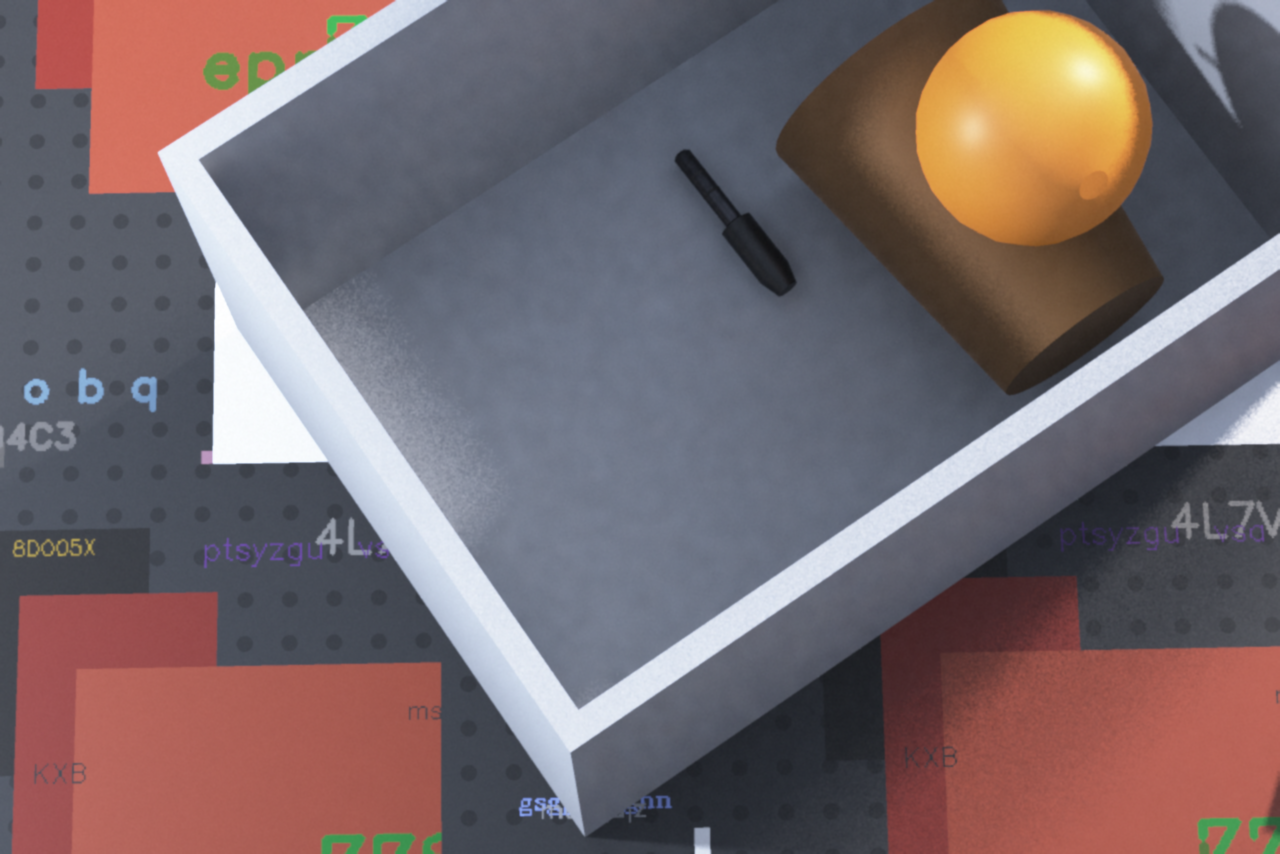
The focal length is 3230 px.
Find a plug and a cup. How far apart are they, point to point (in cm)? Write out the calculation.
Plug: at (740, 230), depth ≈ 103.8 cm
Cup: at (936, 254), depth ≈ 98.0 cm
Gap across the image ≈ 5.9 cm
Depth gap = 103.8 - 98.0 = 5.8 cm
Total distance = √(gap across the image² + depth gap²) = √(5.9² + 5.8²) = 8.3 cm
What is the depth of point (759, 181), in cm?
105.4
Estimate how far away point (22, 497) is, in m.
1.032
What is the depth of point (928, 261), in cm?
98.3
